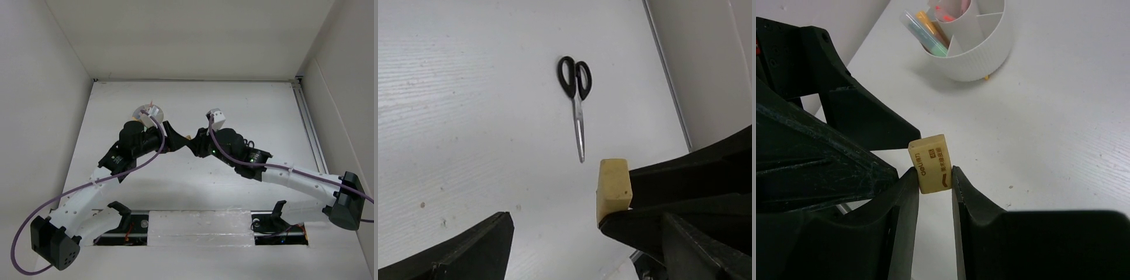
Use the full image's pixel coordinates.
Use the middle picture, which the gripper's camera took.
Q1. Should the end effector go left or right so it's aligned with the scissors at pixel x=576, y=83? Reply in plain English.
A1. Measured against the claw, the scissors at pixel x=576, y=83 lies left.

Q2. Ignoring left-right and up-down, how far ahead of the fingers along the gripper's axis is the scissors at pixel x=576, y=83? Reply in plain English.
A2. The remaining forward travel before the fingers are even with the scissors at pixel x=576, y=83 is 34.1 cm.

